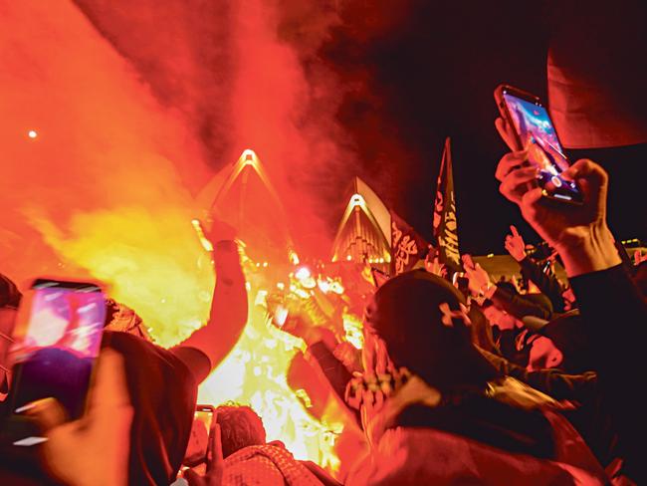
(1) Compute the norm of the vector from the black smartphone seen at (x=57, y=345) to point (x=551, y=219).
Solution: 475 mm
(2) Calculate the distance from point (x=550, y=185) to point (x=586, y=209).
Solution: 42 mm
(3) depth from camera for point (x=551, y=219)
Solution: 574 mm
